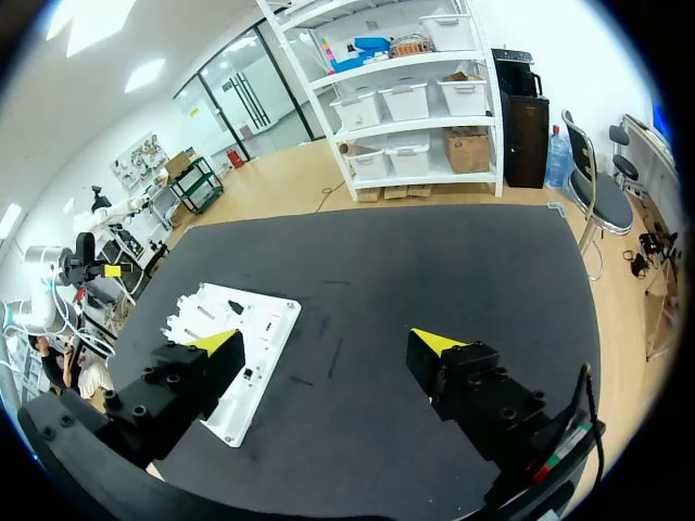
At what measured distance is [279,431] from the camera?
0.226m

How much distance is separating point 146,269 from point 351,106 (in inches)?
105.25

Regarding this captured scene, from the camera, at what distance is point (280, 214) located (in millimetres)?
1954

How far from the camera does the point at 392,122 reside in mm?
1210

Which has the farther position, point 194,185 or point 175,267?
point 194,185

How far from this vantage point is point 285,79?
8.069ft

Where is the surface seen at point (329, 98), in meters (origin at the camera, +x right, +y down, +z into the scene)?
(-0.065, -1.988, 2.446)

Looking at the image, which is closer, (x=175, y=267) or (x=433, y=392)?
(x=433, y=392)

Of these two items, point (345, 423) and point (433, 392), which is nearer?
point (433, 392)

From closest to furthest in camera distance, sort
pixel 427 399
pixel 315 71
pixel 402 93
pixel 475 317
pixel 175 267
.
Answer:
pixel 427 399 → pixel 475 317 → pixel 175 267 → pixel 402 93 → pixel 315 71

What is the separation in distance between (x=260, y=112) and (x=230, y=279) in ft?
11.282

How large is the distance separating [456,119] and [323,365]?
135.7 centimetres

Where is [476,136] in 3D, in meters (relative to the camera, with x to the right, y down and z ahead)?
(0.856, -0.714, 1.063)

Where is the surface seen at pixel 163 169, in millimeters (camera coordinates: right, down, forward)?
(-2572, -1266, 2575)

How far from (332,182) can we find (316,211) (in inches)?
15.64

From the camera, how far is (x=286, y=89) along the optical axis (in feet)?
8.430

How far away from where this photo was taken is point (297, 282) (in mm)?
397

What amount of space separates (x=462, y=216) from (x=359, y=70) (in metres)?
1.227

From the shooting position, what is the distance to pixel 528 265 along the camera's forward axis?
0.246 meters

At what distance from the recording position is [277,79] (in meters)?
2.495

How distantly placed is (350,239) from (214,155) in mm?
4282

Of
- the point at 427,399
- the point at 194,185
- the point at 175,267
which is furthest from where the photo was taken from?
the point at 194,185

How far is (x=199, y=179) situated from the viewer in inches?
106.96
